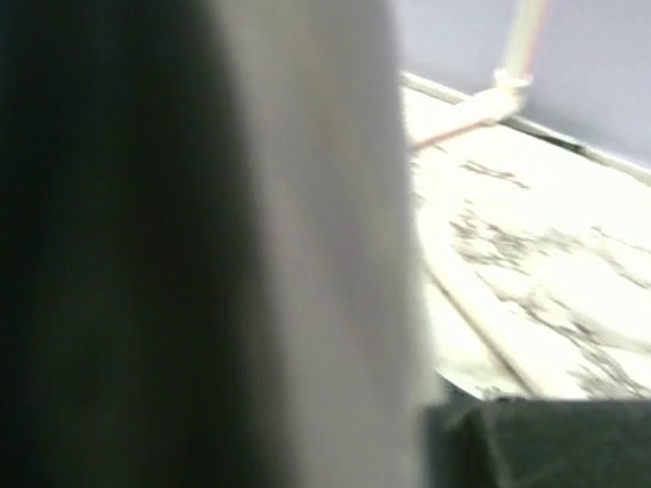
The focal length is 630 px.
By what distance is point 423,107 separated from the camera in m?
0.682

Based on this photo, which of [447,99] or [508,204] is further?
[447,99]

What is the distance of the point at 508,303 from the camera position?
506 mm

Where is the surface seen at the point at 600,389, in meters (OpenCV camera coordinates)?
(0.194, 0.103, 0.457)

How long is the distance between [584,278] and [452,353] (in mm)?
139

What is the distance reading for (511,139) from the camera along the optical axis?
0.644 meters

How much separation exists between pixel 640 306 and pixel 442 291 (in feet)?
0.507

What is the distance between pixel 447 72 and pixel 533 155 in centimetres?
14.4

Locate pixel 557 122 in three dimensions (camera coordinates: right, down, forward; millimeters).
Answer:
(240, -127, 655)

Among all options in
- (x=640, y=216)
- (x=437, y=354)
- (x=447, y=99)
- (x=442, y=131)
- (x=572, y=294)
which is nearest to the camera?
(x=437, y=354)

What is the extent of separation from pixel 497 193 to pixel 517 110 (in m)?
0.120

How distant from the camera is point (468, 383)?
458mm

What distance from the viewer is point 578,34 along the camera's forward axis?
0.585m

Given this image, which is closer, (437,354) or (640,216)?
(437,354)

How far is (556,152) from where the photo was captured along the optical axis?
0.633 m

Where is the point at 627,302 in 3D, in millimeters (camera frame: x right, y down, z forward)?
(239, 46, 510)

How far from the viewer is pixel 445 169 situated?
2.007ft

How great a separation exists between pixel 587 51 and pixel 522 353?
308mm

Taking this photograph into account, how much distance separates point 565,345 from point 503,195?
0.531 feet

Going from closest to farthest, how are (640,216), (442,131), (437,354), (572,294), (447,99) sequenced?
1. (437,354)
2. (572,294)
3. (640,216)
4. (442,131)
5. (447,99)

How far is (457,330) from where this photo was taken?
0.488 metres

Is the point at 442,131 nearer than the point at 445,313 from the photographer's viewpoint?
No

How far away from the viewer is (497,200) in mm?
585
